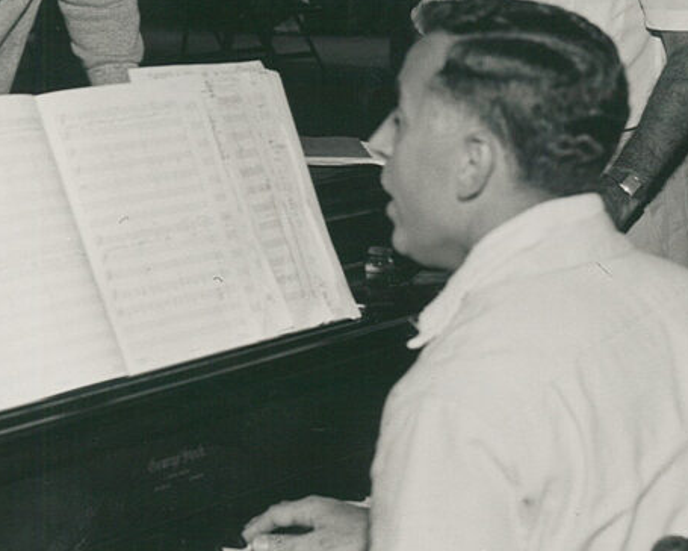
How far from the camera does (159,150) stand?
7.10ft

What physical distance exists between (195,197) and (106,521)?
39 cm

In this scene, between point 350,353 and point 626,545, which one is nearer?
point 626,545

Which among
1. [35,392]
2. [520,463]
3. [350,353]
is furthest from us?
[350,353]

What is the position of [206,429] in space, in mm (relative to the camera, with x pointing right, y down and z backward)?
(-169, 189, -2252)

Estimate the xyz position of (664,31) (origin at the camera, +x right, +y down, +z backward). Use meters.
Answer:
(0.57, -0.44, -3.18)

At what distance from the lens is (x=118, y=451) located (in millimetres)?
2135

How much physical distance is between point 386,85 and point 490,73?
817 cm

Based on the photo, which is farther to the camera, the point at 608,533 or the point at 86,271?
the point at 86,271

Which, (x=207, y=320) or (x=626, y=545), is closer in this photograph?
(x=626, y=545)

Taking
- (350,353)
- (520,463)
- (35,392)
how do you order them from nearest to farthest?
1. (520,463)
2. (35,392)
3. (350,353)

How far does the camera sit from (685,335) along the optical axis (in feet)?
5.21

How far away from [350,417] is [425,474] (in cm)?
102

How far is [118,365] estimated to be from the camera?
2.08m

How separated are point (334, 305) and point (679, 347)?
0.87 metres

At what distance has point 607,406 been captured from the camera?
4.98 ft

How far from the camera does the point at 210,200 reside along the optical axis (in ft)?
7.25

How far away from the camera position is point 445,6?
1728 mm

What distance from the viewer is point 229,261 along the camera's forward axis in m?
2.24

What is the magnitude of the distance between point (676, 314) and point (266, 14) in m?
9.53

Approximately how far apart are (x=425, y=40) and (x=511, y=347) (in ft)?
1.15

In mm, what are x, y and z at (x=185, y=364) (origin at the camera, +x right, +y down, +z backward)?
(-190, 106, -2198)

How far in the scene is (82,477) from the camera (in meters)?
2.09
